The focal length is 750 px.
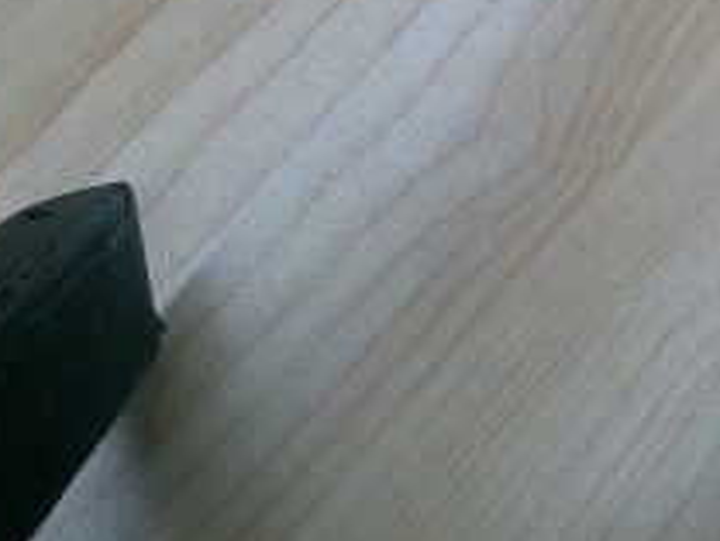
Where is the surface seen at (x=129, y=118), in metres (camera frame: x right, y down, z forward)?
(-0.033, -0.022, 0.112)

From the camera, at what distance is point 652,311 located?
9.4 centimetres

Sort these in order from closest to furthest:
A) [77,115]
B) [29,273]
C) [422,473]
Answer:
[29,273] < [422,473] < [77,115]

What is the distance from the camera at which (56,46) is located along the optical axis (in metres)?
0.12

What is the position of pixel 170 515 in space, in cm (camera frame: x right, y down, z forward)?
(-2.2, 2.9, 9.3)

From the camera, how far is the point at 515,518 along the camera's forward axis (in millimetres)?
88

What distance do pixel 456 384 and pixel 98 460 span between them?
4.4 centimetres

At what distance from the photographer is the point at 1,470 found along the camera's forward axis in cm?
6.6

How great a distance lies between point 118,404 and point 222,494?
19mm

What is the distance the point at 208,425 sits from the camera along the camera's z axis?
3.78 inches

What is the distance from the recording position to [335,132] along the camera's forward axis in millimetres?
108

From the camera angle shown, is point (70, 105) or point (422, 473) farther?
point (70, 105)

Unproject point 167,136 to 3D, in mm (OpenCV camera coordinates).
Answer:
(-27, -19, 111)

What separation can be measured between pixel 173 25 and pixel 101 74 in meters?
0.01

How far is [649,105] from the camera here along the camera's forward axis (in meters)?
0.10

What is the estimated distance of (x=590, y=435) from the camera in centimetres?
9.0

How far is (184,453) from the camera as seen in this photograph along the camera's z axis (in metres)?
0.10

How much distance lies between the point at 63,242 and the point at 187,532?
0.125 feet

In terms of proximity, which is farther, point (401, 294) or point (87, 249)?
point (401, 294)

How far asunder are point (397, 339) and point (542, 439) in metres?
0.02

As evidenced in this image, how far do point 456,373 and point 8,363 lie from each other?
0.05 meters

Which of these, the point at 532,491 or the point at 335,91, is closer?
the point at 532,491

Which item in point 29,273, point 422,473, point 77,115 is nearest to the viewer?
point 29,273
